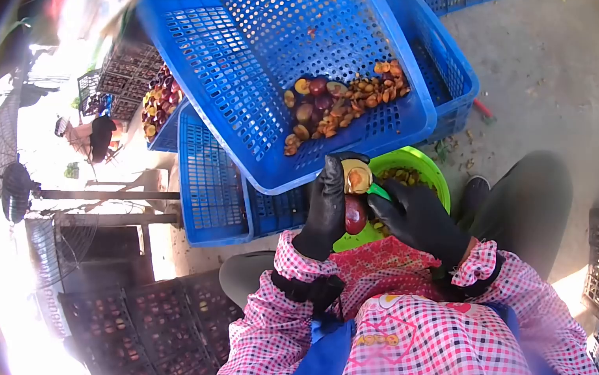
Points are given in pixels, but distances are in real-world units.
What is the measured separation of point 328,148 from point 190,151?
0.64 m

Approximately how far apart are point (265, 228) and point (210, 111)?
36.3 centimetres

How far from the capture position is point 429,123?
31.2 centimetres

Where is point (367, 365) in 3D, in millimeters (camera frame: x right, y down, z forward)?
(51, 152, 159)

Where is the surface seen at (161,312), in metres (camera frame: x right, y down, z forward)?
(-0.572, 0.483, 0.760)

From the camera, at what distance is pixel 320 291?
353 millimetres

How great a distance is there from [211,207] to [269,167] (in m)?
0.50

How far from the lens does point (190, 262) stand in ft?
4.21

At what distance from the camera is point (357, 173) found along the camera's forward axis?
0.32m

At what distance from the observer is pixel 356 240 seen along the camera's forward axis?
1.920 feet

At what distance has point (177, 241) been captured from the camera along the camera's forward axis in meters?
1.35

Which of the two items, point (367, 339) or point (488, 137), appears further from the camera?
point (488, 137)

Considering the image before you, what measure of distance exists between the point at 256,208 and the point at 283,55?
16.74 inches

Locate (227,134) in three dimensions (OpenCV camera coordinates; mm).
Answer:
(-145, -104, 460)

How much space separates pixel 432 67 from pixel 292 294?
2.397 feet

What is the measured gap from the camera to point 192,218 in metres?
0.84

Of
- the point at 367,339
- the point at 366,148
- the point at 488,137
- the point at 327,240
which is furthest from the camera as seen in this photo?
the point at 488,137

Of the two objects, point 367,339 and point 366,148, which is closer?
point 367,339

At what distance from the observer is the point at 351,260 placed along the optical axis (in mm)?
508

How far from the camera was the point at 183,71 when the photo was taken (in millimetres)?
396

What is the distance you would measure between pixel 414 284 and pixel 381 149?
22.6cm

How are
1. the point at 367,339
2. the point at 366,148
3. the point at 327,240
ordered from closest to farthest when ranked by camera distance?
the point at 367,339 → the point at 327,240 → the point at 366,148
